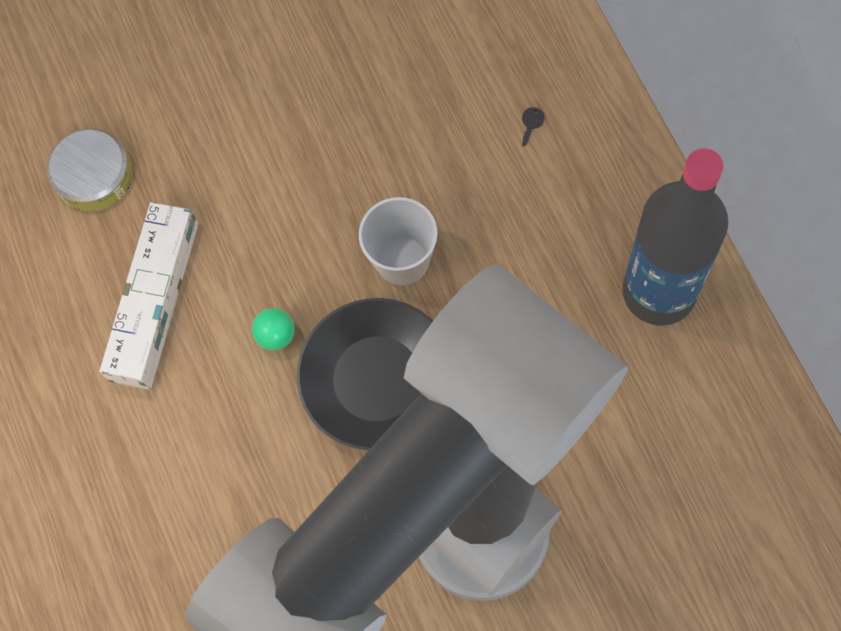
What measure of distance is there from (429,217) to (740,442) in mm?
376

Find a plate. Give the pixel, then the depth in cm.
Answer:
(359, 369), 134.2 cm

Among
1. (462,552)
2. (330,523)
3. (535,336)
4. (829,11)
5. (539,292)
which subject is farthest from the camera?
(829,11)

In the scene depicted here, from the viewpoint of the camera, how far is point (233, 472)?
1319 millimetres

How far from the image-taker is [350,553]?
2.915 ft

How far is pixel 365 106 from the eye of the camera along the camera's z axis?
1.440 metres

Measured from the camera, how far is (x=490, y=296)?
83.2 centimetres

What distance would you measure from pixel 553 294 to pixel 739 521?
0.951 feet

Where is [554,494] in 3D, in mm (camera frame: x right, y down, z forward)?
(131, 174, 1296)

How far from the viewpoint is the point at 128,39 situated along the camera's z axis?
58.31 inches

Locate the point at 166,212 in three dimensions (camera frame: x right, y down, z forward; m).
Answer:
(-0.261, -0.106, 1.369)

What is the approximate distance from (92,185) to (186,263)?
5.02 inches

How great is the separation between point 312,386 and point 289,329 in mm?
62

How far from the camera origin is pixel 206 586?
0.928m

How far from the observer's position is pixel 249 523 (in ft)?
4.272

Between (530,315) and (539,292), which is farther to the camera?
(539,292)

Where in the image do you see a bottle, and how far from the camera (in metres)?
(677, 242), 1.155 metres

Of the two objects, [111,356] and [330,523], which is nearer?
[330,523]

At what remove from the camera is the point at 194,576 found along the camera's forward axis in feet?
4.227
